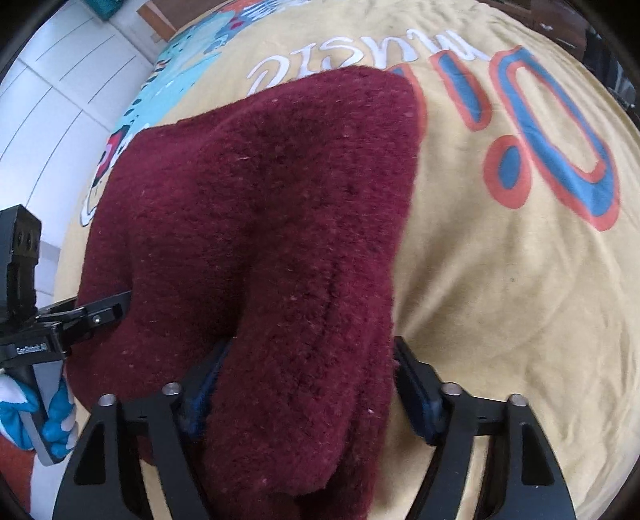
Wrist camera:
How far does the bedspread at (499, 260) lie from the point of view of this shot?
0.087 m or so.
Distance from the point at (399, 403) to the bedspread at (499, 260)?
Roughly 0.076 m.
Checking: how far is the point at (399, 117) from my camera right now?
Around 0.081 m.
does the point at (163, 218) sit closer to the lens than the point at (506, 219) does
(Y/N)
N
Checking: how far is the point at (440, 293) from my camera right now?
Around 0.094 m.
distance from camera to the point at (399, 403)?
The camera is 0.087 m from the point at (399, 403).
Let me check the distance from the point at (163, 218) to the point at (474, 301).
Around 0.153 m, point to point.
If you measured straight from the point at (233, 289) to the point at (506, 219) with a ruler, what would you get?
The distance is about 0.131 m.
